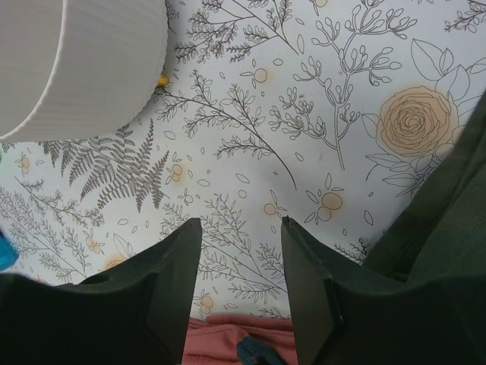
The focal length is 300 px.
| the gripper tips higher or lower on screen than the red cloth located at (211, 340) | higher |
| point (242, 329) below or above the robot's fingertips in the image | below |
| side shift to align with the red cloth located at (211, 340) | left by 22 mm |
